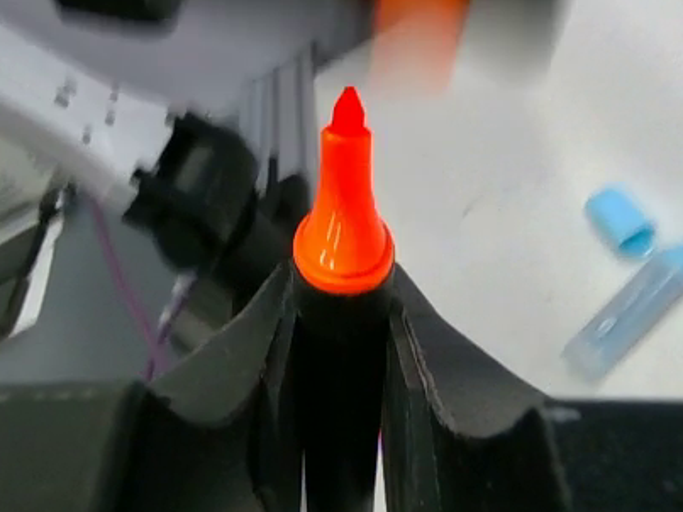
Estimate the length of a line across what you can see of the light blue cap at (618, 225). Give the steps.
Physical size ~ 2.8 cm
Edge pixels: (603, 240), (640, 207)
Apparent size = sqrt((640 - 603)**2 + (240 - 207)**2) = 50 px
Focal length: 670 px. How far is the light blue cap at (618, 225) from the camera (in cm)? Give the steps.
Distance from the camera = focal length * physical size / apparent size = 670 * 2.8 / 50 = 37.5 cm
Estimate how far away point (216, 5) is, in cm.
68.7
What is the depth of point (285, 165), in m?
0.617
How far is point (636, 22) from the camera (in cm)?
49.8
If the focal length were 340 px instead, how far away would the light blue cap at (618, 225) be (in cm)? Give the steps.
Distance from the camera = focal length * physical size / apparent size = 340 * 2.8 / 50 = 19.0 cm
